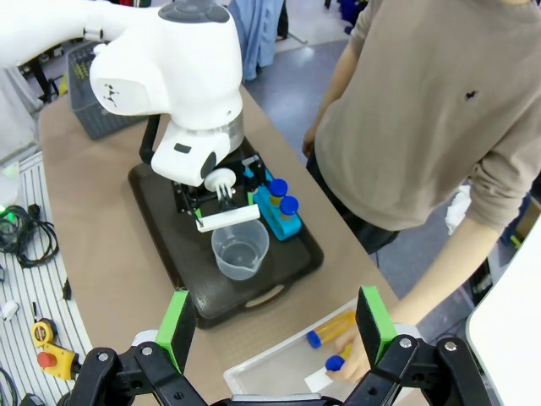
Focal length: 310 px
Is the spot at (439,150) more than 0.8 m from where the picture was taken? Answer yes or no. no
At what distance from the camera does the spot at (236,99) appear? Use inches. 12.7
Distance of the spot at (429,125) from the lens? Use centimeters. 43.1
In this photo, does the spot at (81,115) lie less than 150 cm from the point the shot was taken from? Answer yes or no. yes
